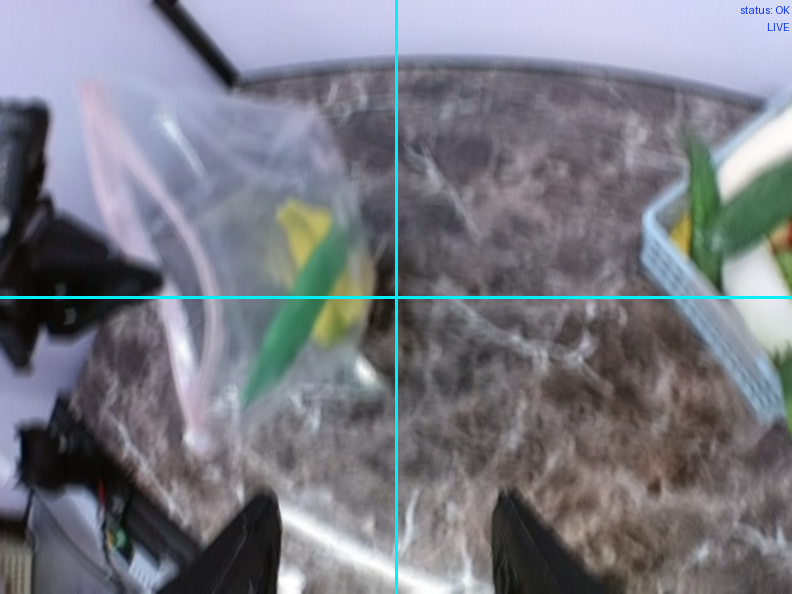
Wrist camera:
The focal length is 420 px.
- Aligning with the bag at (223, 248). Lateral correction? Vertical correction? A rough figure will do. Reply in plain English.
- Go 84mm to the left and 21mm up.
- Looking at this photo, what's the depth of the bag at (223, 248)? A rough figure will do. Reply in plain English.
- Roughly 206mm from the viewpoint.
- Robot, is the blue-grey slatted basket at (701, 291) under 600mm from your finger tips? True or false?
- True
